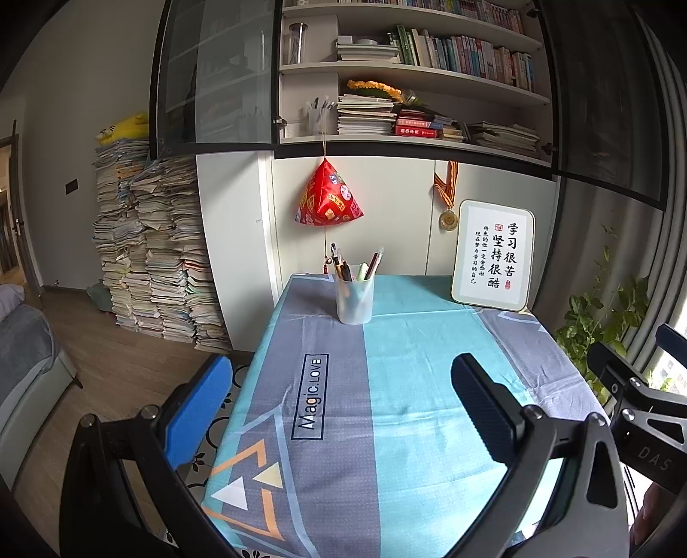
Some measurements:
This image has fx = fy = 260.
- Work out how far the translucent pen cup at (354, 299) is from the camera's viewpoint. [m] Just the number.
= 0.474
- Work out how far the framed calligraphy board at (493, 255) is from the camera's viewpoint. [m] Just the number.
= 0.526
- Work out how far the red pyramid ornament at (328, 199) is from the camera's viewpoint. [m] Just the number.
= 0.672
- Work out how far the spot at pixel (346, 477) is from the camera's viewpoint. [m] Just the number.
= 0.231
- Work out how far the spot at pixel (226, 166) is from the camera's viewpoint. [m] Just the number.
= 0.706
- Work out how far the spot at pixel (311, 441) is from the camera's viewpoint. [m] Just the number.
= 0.273
